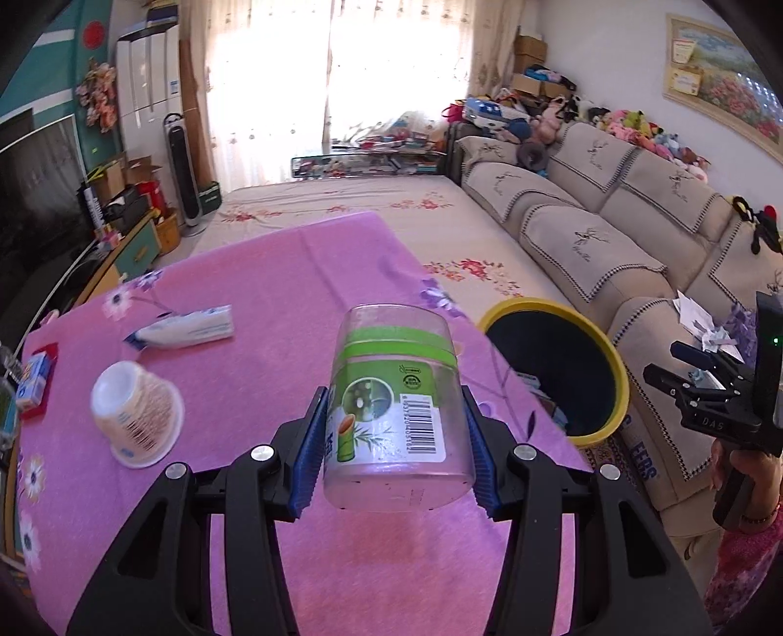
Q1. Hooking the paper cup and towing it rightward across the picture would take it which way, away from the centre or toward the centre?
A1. toward the centre

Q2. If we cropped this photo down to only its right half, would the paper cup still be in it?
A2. no

